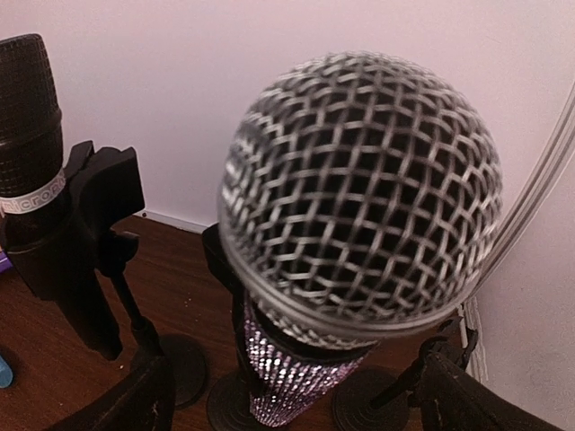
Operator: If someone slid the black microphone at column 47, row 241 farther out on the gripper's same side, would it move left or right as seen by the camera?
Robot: Left
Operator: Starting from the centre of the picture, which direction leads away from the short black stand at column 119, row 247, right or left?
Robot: Right
